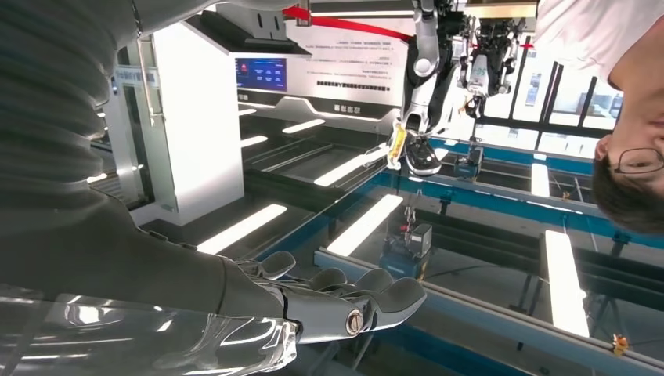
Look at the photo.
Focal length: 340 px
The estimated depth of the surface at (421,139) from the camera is 1945mm.
